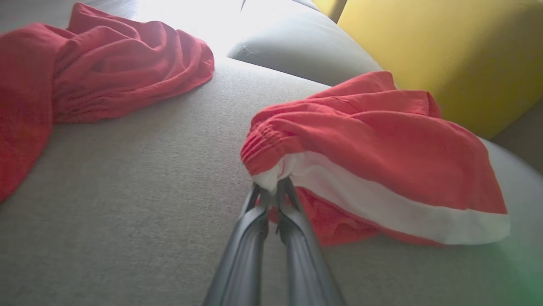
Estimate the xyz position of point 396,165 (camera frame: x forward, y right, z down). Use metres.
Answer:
(0.137, 0.083, 0.002)

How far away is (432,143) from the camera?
6.35 inches

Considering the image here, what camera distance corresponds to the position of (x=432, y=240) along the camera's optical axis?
0.556 feet

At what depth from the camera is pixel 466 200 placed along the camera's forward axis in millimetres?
164

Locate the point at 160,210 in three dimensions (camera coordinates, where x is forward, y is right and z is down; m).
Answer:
(0.140, -0.076, 0.033)

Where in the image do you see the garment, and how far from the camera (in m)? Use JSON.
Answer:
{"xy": [373, 140], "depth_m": 0.139}

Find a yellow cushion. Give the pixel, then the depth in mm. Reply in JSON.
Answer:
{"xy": [446, 51], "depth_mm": 593}

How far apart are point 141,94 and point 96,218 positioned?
0.114 m

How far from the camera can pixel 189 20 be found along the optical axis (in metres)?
1.590

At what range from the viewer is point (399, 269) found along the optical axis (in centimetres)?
16.4

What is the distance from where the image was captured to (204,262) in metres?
0.129

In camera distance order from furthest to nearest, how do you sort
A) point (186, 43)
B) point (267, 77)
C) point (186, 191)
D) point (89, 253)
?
1. point (267, 77)
2. point (186, 43)
3. point (186, 191)
4. point (89, 253)

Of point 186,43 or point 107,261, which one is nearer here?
point 107,261

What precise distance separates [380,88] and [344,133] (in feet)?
0.579

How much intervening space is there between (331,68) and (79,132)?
590mm

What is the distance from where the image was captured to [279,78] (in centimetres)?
34.1

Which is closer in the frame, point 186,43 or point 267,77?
point 186,43

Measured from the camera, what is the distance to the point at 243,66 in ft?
1.109

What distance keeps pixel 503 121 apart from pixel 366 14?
81.7 cm
